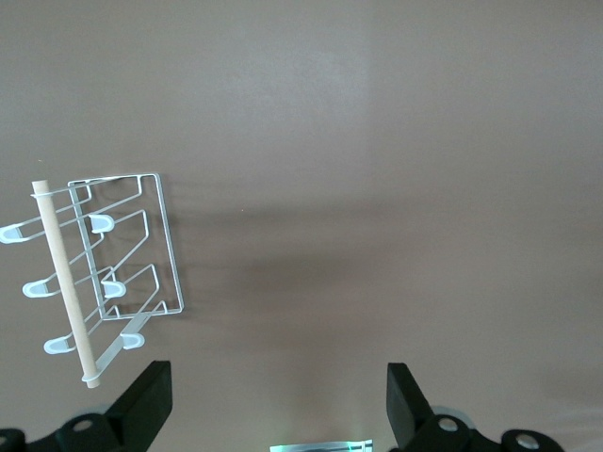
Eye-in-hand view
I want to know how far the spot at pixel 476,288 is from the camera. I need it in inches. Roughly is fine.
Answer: Roughly 24in from the viewpoint.
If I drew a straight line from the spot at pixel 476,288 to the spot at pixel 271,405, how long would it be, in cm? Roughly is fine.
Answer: About 42cm, straight-line.
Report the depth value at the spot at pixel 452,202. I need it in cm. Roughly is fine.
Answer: I'd say 58cm.
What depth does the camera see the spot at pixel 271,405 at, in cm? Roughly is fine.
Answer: About 66cm.
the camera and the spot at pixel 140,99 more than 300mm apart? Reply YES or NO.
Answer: YES
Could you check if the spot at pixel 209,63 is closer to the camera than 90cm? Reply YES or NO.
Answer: YES
